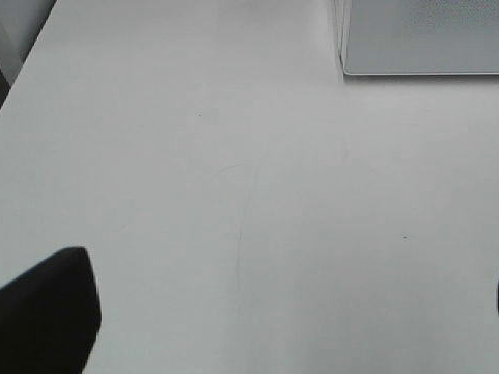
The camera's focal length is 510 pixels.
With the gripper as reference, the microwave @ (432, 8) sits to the right.
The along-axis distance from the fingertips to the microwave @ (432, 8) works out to 390 millimetres.
